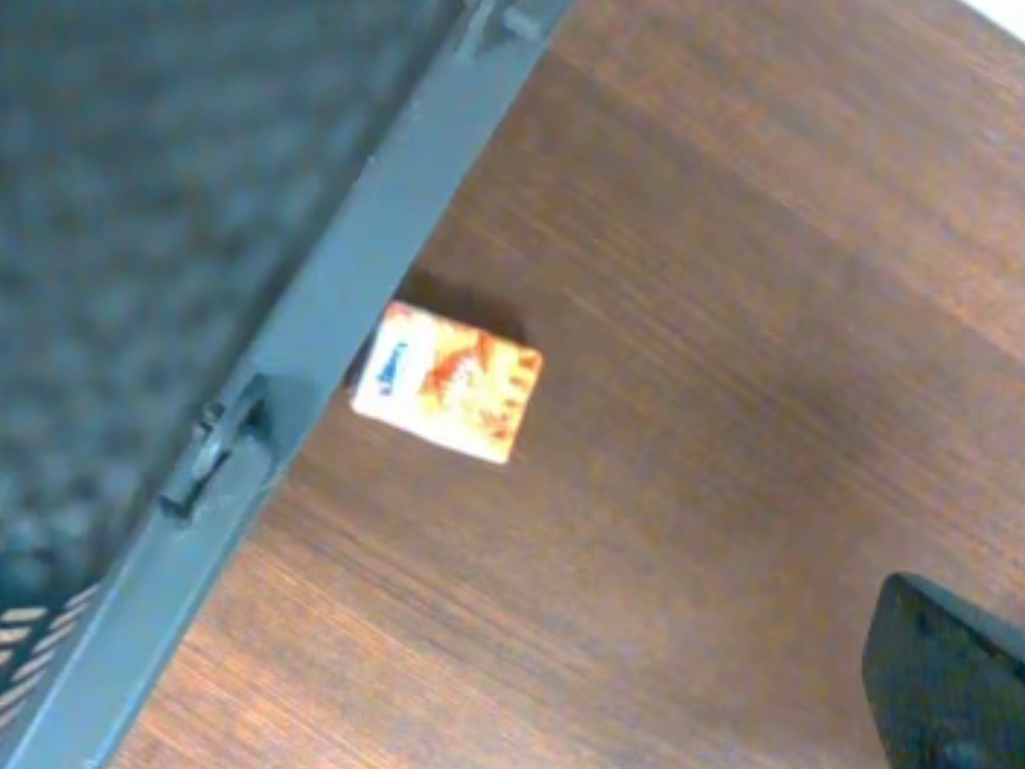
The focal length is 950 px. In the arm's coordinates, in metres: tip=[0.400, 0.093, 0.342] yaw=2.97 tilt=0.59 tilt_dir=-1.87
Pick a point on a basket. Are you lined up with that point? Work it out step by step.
Basket: pixel (4, 68)
Going straight down, the gripper lands at: (342, 466)
Error right in the image ≈ -0.157 m
Error up in the image ≈ 0.177 m
Image right, in the arm's axes = (cos(yaw), sin(yaw)) = (cos(2.97), sin(2.97)) = (-0.985, 0.171)
Image up, in the arm's axes = (-sin(yaw), cos(yaw)) = (-0.171, -0.985)
Move = error right · image right + error up · image up = -0.157 · (-0.985, 0.171) + 0.177 · (-0.171, -0.985) = (0.124, -0.201) m
Goal = tip + move = (0.400, 0.093) + (0.124, -0.201) = (0.524, -0.108) m
Distance to move = √(0.124² + (-0.201)²) = 0.236 m
Lined up (within 0.02 m)? 0.236 ≥ 0.02, so no
